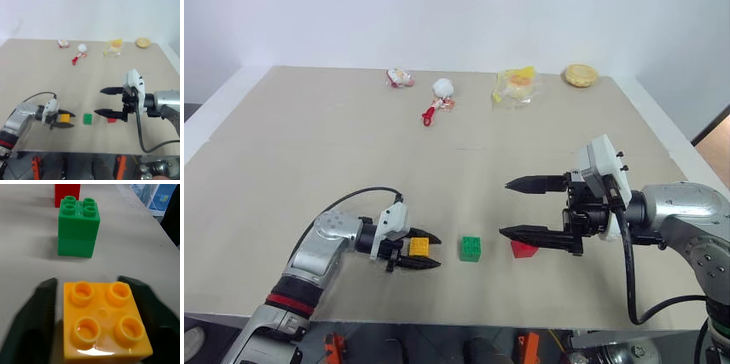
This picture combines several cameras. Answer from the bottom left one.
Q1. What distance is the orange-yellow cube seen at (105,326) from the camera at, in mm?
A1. about 65 mm

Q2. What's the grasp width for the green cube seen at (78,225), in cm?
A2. about 3.1 cm

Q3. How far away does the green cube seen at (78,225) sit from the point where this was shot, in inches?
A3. about 4.3 in

